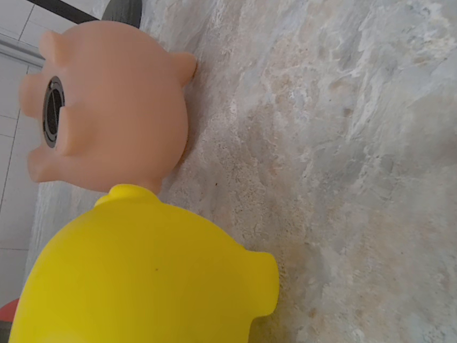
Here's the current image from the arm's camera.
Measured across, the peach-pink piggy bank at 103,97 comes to twelve centimetres.
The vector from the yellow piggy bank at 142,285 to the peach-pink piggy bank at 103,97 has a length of thirteen centimetres.
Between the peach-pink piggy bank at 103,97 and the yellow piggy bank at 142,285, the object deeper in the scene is the peach-pink piggy bank.
